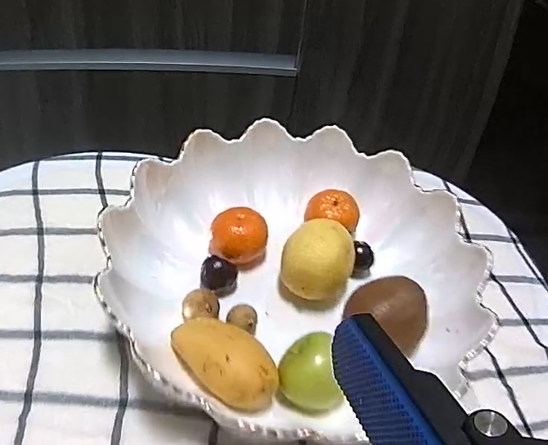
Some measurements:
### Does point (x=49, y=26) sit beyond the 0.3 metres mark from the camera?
Yes

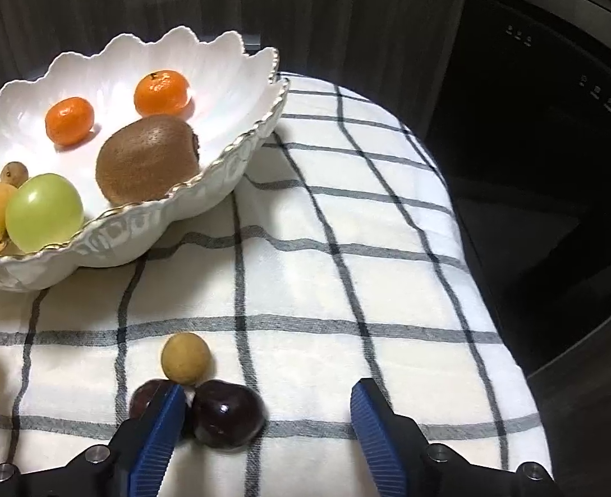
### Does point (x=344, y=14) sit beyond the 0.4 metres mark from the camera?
Yes

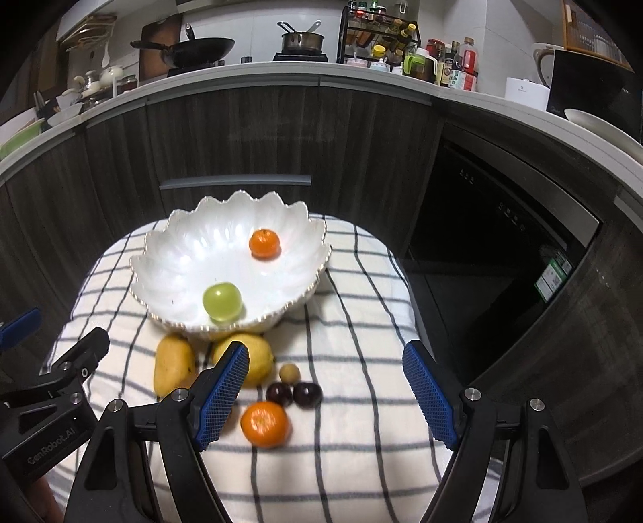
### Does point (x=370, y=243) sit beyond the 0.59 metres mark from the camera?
No

